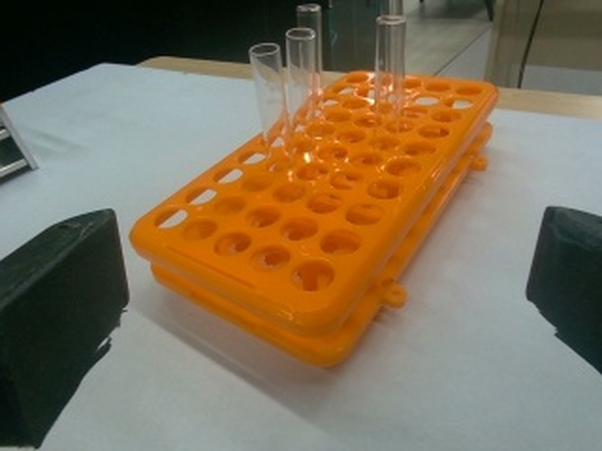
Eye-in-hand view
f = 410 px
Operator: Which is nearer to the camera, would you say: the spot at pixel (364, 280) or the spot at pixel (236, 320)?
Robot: The spot at pixel (364, 280)
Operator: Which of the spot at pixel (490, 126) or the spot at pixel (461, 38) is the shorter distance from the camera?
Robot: The spot at pixel (490, 126)
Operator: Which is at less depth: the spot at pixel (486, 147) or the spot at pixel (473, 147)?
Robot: The spot at pixel (473, 147)
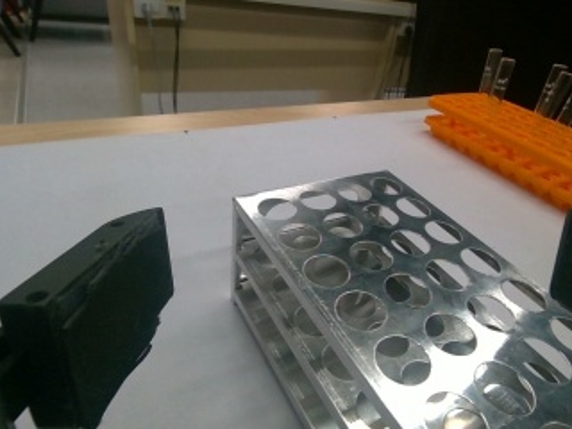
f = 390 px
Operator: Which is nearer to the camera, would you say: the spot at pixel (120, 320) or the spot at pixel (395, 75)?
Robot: The spot at pixel (120, 320)
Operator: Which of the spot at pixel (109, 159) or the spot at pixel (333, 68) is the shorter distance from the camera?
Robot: The spot at pixel (109, 159)
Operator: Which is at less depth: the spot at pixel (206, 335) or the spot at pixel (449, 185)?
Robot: The spot at pixel (206, 335)
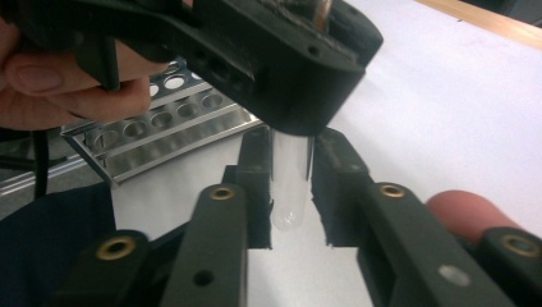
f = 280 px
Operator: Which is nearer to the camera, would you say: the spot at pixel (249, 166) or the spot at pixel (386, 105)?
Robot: The spot at pixel (249, 166)
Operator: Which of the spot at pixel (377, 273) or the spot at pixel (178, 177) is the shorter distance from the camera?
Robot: The spot at pixel (377, 273)
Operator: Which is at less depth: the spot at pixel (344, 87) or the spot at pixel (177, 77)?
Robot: The spot at pixel (344, 87)
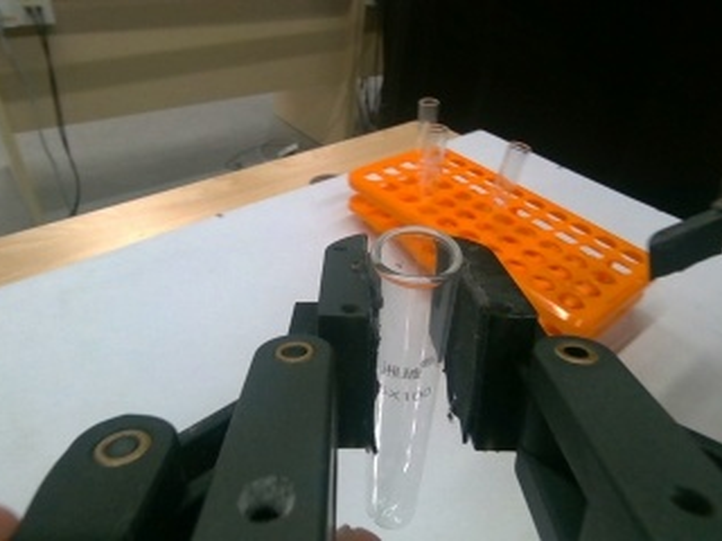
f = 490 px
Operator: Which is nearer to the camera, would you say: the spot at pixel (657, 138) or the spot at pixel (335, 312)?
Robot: The spot at pixel (335, 312)
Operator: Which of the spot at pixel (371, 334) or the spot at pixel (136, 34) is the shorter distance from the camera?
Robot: The spot at pixel (371, 334)
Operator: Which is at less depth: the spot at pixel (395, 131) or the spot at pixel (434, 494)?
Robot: The spot at pixel (434, 494)
